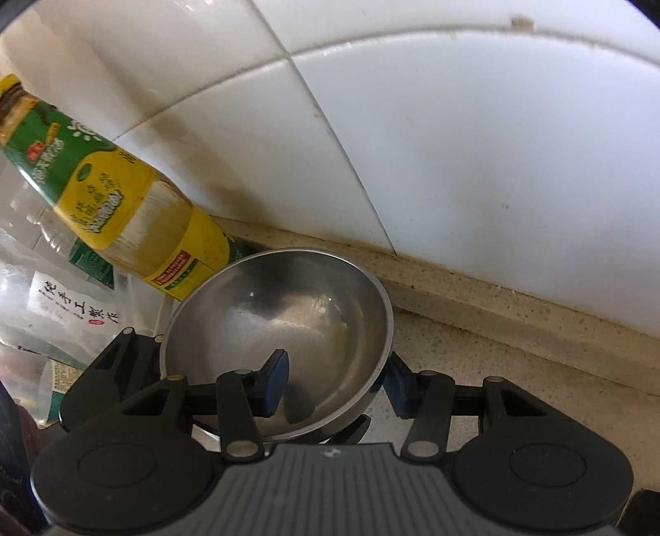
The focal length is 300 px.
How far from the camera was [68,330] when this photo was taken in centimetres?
19.4

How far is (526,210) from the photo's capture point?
8.6 cm

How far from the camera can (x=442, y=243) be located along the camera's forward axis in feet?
0.443

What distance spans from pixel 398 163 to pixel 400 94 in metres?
0.031

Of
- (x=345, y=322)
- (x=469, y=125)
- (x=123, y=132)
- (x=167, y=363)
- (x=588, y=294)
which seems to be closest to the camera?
(x=469, y=125)

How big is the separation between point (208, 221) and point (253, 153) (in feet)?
0.242

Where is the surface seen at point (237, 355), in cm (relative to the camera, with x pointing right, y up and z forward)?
(-5.2, -3.9, 16.3)

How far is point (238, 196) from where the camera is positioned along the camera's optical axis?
20.4 centimetres

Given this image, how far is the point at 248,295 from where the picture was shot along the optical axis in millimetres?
175

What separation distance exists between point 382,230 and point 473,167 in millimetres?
72

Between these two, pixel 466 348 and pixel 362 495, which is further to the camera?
pixel 466 348

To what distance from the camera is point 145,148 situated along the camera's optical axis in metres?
0.196

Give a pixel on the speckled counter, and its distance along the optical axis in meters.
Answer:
(516, 363), 0.152 meters

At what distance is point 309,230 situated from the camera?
0.198m

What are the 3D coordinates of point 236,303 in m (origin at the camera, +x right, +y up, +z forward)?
(-0.055, -0.011, 0.173)

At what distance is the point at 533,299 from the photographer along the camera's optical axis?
0.127 metres

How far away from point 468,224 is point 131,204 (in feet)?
0.550
